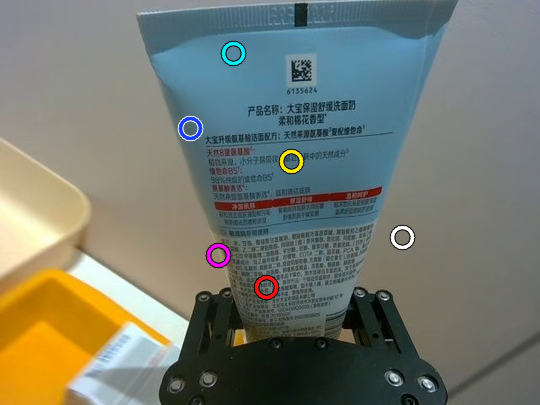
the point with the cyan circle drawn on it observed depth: 78 mm
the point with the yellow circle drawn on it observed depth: 95 mm
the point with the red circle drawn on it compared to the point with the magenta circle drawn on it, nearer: The point with the red circle drawn on it
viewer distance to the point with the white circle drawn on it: 290 mm
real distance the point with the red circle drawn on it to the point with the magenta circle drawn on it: 242 mm
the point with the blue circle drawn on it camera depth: 88 mm
